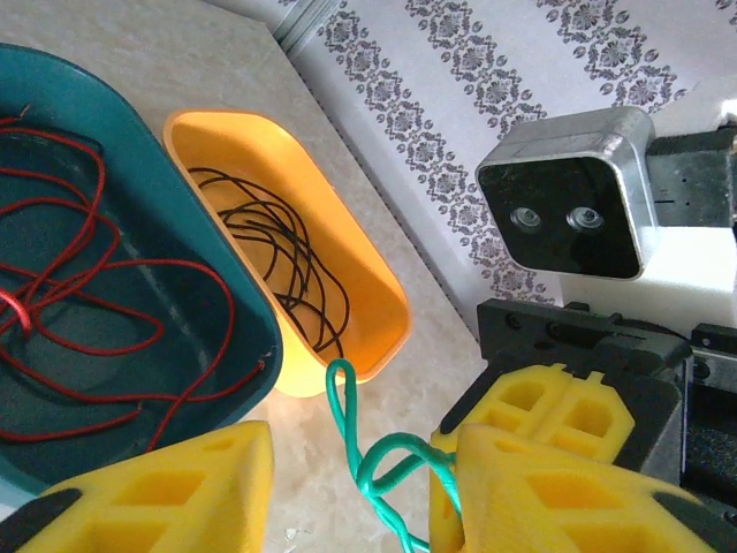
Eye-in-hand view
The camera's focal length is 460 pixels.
**Question:** Looking at the image, does the orange tray at pixel (386, 294) sit to the right of the end effector?
**Answer:** yes

**Question:** Tell me the along-axis distance from the gripper's tips to the orange tray at pixel (386, 294). Measure in metres.
**Answer:** 0.313

